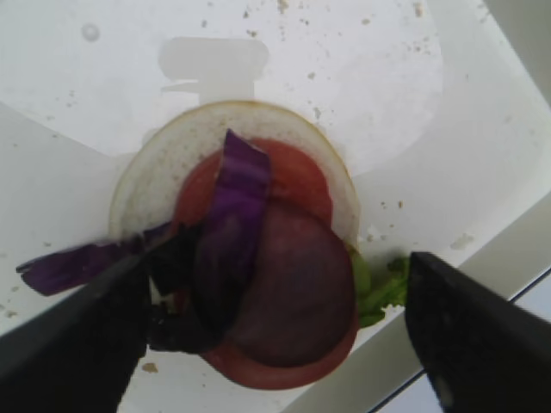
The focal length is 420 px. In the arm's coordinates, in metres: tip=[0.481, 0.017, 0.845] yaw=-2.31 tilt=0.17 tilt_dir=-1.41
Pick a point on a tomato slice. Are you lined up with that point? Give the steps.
Tomato slice: at (299, 184)
Where the gripper would land: (272, 258)
Error right in the image ≈ 0.011 m
Error up in the image ≈ 0.022 m
Image right, in the arm's axes = (cos(yaw), sin(yaw)) = (cos(-2.31), sin(-2.31)) = (-0.674, -0.739)
Image up, in the arm's axes = (-sin(yaw), cos(yaw)) = (0.739, -0.674)
Move = error right × image right + error up × image up = 0.011 × (-0.674, -0.739) + 0.022 × (0.739, -0.674) = (0.009, -0.023) m
Goal = tip + move = (0.481, 0.017) + (0.009, -0.023) = (0.490, -0.006) m
Length of the move = √(0.009² + (-0.023)²) = 0.025 m
Lined up (within 0.02 m)? 0.025 ≥ 0.02, so no
